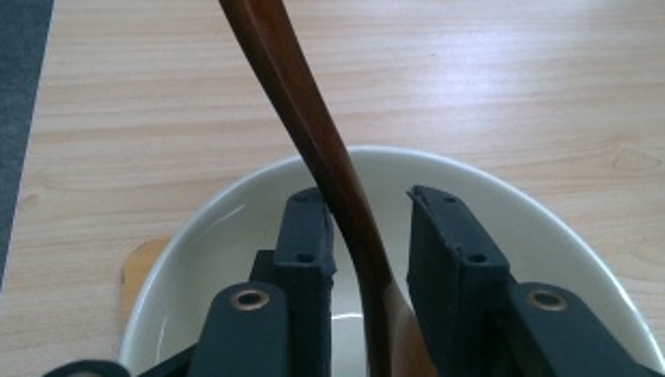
Operator: Report the depth value at the surface at (607, 87).
Robot: The surface at (607, 87) sits about 29.6 centimetres away.
Operator: Could you work out the distance between the surface at (57, 95) and the small cream ceramic bowl at pixel (556, 238)?
Robot: 22.5 centimetres
Operator: Work out how far the surface at (222, 138) is from the camera's viewpoint.
Robot: 22.3 centimetres from the camera.
